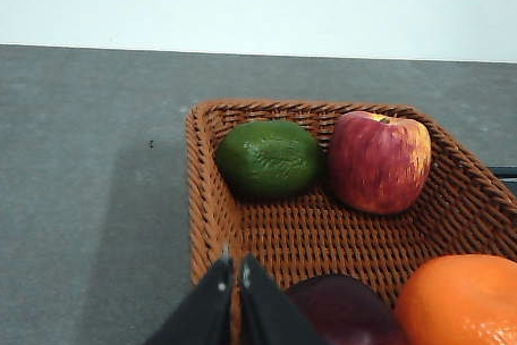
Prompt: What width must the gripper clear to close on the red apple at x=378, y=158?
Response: 6.8 cm

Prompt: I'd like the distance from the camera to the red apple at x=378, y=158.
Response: 34.1 cm

